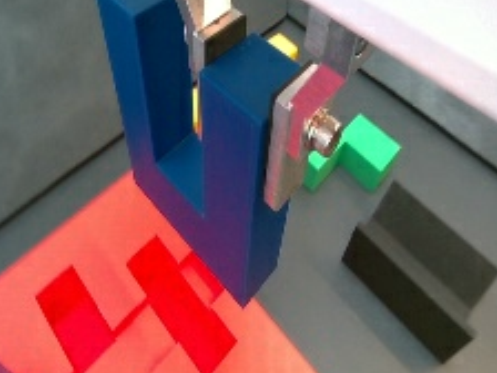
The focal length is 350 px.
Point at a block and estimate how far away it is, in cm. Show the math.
Position in the image: (418, 291)
Edges: (388, 305), (457, 236)
Size in pixels = sqrt((457 - 388)^2 + (305 - 236)^2) = 98 px
Actual size ≈ 9.1 cm
Distance = focal length * actual size / size in pixels = 350 * 9.1 / 98 = 32.5 cm
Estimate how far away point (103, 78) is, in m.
0.419
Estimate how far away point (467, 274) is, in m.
0.347
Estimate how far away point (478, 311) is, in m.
0.353
